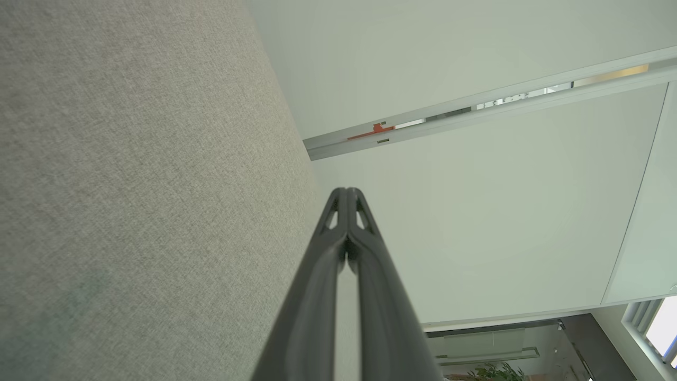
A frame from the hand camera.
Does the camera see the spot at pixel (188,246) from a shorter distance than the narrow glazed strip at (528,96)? Yes
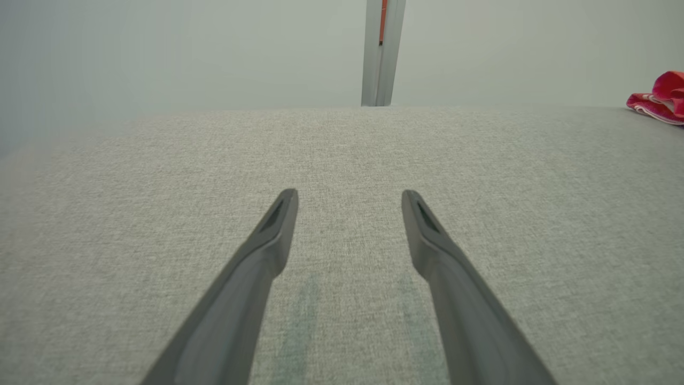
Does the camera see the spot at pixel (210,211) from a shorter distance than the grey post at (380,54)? Yes
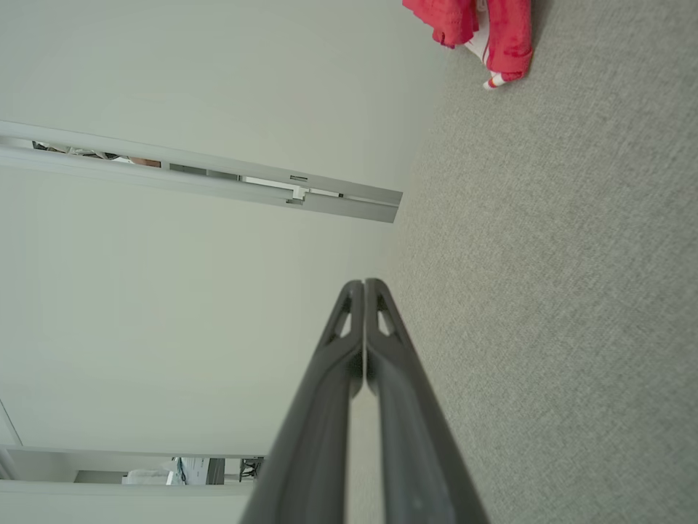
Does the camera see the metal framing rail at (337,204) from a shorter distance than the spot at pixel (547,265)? No
